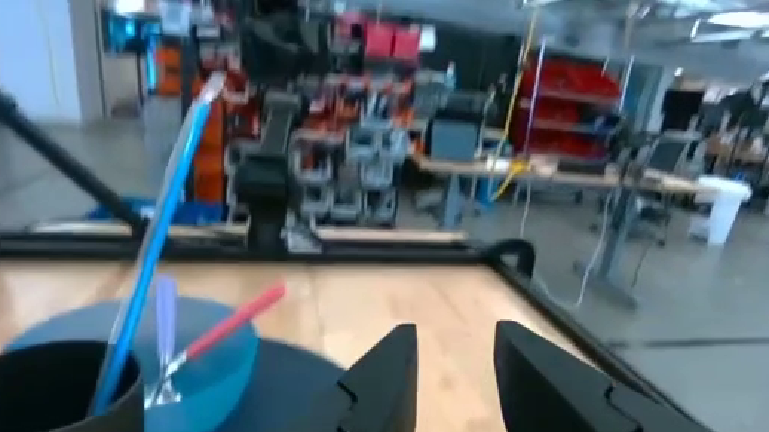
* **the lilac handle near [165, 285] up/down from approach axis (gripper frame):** Down 4.7 inches
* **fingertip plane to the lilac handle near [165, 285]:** 11.7 inches
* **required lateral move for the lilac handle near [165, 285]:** Left
